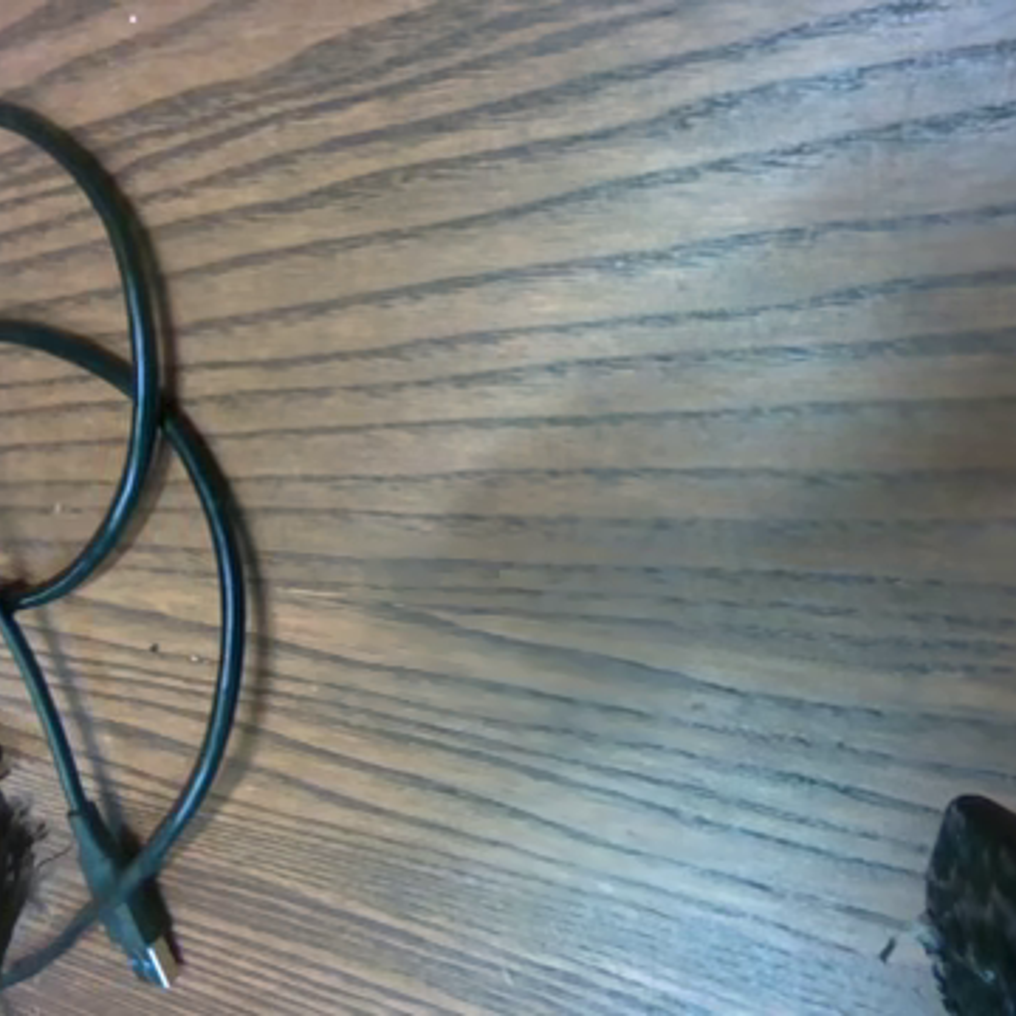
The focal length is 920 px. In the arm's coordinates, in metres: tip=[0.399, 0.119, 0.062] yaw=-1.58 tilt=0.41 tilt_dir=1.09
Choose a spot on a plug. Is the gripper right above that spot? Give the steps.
Plug: pixel (139, 921)
Where the gripper would land: (639, 617)
Gap right in the image ≈ -0.117 m
Gap up in the image ≈ -0.095 m
Image right, in the arm's axes = (cos(yaw), sin(yaw)) = (cos(-1.58), sin(-1.58)) = (-0.009, -1.000)
Image up, in the arm's axes = (-sin(yaw), cos(yaw)) = (1.000, -0.009)
Move = gap right × image right + gap up × image up = -0.117 × (-0.009, -1.000) + (-0.095) × (1.000, -0.009) = (-0.094, 0.118) m
Goal = tip + move = (0.399, 0.119) + (-0.094, 0.118) = (0.305, 0.237) m
Distance to move = √((-0.094)² + 0.118²) = 0.151 m
Lined up (within 0.02 m)? 0.151 ≥ 0.02, so no
